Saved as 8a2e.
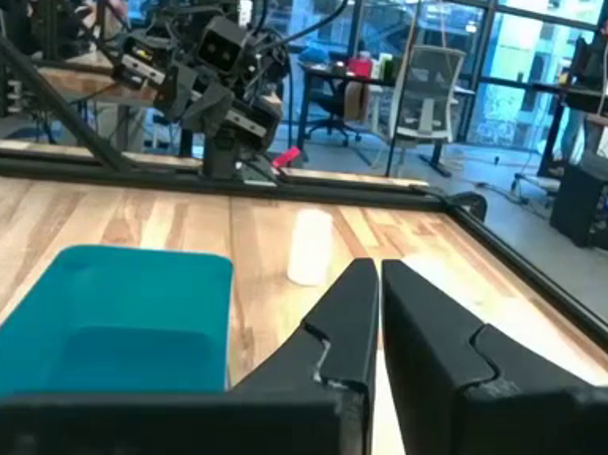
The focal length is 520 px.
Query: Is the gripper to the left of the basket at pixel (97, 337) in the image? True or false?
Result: false
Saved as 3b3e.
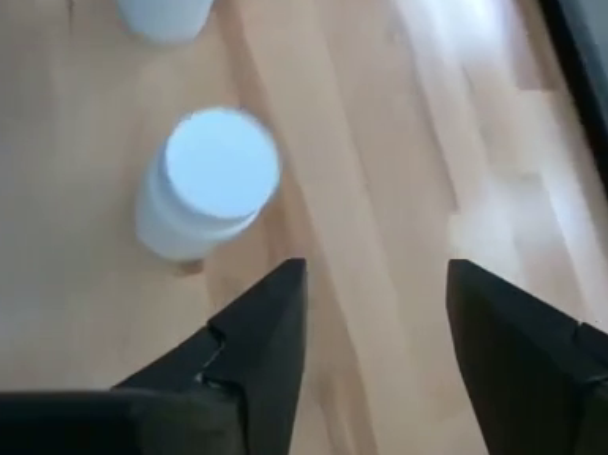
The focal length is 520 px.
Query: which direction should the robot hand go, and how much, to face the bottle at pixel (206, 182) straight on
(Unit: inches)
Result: left: 2.0, up: 0.3
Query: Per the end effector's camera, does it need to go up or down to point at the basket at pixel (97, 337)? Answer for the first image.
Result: down
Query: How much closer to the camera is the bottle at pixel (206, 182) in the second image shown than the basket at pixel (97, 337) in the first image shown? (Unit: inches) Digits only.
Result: 9.3
